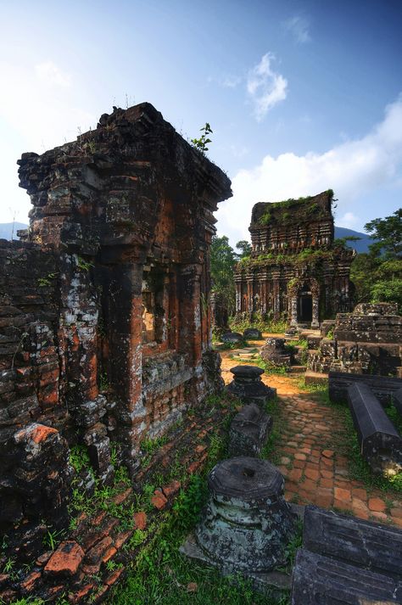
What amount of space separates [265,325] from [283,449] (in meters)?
15.6

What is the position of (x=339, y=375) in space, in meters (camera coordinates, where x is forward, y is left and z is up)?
(7.88, -3.73, -1.96)

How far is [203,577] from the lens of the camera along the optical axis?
9.04ft

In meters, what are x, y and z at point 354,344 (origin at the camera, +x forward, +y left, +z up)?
(8.90, -4.66, -1.26)

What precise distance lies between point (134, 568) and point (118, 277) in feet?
9.12

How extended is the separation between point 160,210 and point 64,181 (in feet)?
5.52

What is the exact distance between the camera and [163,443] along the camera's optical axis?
3898 mm

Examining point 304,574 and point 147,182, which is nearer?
point 304,574

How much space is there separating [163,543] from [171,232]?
411 centimetres

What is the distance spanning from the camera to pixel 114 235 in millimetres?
3279

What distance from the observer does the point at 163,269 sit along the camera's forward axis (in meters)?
4.75

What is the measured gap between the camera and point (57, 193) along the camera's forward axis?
9.81 ft

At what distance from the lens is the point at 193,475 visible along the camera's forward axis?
12.0ft

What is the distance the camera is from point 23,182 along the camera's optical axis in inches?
138

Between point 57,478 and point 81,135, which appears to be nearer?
point 57,478

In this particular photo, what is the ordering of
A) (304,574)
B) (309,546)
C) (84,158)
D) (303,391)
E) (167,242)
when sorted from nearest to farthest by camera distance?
1. (304,574)
2. (309,546)
3. (84,158)
4. (167,242)
5. (303,391)

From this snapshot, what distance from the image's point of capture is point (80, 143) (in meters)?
3.36

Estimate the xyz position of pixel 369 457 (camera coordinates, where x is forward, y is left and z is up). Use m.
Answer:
(4.59, -2.64, -2.44)

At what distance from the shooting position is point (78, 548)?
2189mm

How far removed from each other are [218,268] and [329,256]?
15.2 metres

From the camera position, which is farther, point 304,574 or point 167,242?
point 167,242

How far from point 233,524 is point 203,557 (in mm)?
408

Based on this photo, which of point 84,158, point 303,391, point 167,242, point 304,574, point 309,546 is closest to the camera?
point 304,574
